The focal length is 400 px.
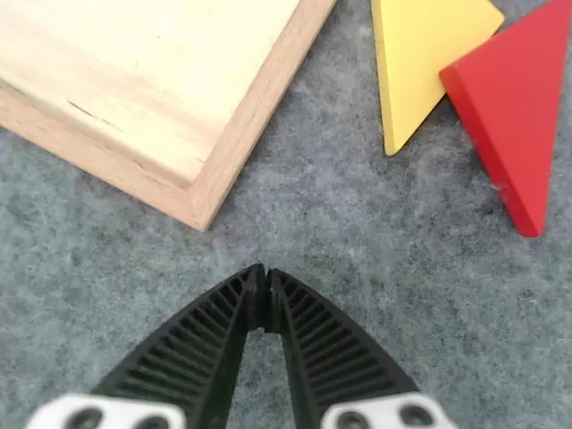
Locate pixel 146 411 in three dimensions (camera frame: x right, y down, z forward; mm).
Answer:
(-24, 36, 72)

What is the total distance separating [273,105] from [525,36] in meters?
0.094

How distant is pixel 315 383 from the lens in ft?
0.276

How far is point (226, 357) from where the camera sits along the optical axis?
0.093m

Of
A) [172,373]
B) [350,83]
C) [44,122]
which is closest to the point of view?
[172,373]

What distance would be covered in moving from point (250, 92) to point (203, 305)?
7.3 centimetres

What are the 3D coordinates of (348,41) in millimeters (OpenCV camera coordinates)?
(24, -61, 149)

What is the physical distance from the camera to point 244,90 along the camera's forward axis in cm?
14.0

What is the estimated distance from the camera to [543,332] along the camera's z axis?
150mm

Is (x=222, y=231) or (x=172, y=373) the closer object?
(x=172, y=373)

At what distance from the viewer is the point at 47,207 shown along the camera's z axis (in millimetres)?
129

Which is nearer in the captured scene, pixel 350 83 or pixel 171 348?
pixel 171 348

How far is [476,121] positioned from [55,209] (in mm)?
143

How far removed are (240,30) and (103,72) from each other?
4.8 centimetres

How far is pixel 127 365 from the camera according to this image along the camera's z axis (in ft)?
0.277

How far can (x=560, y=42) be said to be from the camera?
5.86 inches

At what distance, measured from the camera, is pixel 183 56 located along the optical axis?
138 millimetres

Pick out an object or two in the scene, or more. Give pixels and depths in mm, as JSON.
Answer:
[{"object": "tray", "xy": [233, 152], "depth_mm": 134}]
